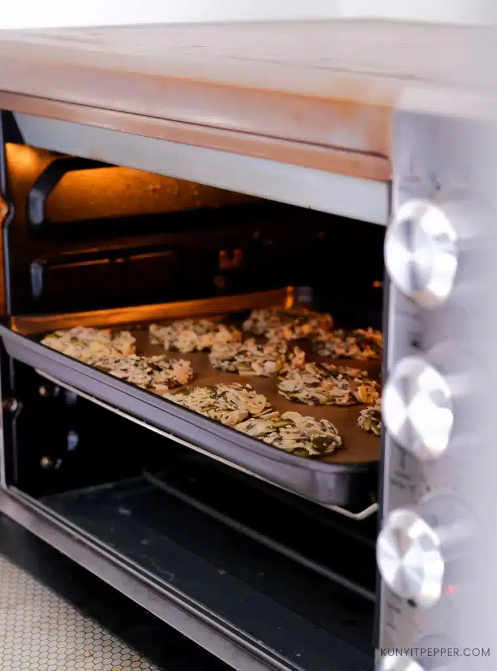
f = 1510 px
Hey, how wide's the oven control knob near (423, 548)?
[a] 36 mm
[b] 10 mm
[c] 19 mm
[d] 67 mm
a
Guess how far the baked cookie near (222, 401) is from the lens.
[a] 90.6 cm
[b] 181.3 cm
a
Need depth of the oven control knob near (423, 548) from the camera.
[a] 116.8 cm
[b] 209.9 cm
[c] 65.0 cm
c
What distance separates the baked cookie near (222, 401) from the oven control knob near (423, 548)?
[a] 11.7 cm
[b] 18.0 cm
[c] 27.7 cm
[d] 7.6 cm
c
